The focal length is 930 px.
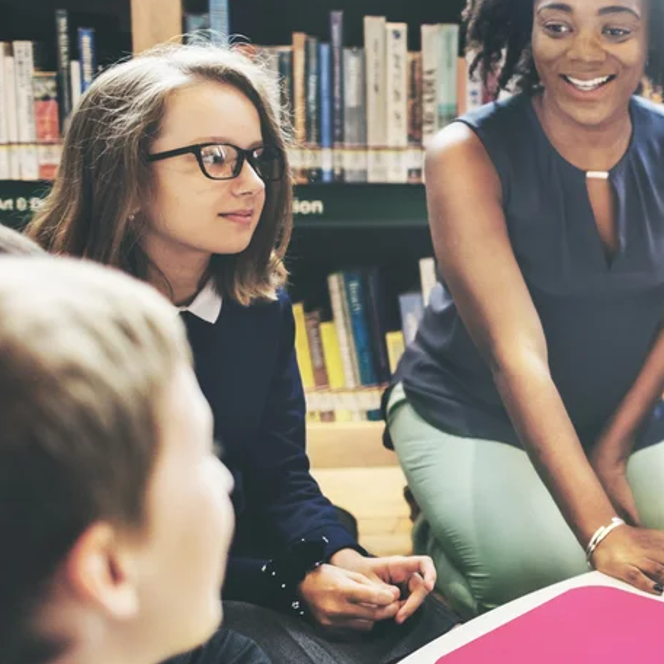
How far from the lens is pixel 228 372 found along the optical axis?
4.36 feet

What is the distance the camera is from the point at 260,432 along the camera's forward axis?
139 centimetres

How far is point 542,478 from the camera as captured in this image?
1365mm

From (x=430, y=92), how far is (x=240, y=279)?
36.8 inches

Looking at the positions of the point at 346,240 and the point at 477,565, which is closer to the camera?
the point at 477,565

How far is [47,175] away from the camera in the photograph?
1979mm

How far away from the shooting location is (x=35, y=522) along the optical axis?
1.21ft

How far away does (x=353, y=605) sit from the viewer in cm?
114

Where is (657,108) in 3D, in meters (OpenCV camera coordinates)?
(0.59, -0.41, 1.69)

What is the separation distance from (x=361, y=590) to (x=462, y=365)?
594mm

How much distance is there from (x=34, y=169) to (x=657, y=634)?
1592 mm

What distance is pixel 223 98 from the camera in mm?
1269

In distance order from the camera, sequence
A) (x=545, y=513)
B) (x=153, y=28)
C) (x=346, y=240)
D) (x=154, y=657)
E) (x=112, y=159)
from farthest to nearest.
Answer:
1. (x=346, y=240)
2. (x=153, y=28)
3. (x=545, y=513)
4. (x=112, y=159)
5. (x=154, y=657)

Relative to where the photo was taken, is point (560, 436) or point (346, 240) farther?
point (346, 240)

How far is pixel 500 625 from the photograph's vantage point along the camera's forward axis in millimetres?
843

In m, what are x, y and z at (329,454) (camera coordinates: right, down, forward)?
(-0.01, 0.28, 2.16)

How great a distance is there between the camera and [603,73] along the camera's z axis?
1505mm

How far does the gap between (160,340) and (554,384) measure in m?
1.16

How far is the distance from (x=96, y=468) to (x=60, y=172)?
992 millimetres

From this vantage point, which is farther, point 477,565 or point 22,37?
point 22,37

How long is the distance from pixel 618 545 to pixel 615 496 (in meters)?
0.50

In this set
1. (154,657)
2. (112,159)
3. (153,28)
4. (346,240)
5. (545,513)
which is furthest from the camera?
(346,240)

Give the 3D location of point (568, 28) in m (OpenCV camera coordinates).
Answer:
(0.38, -0.49, 1.50)
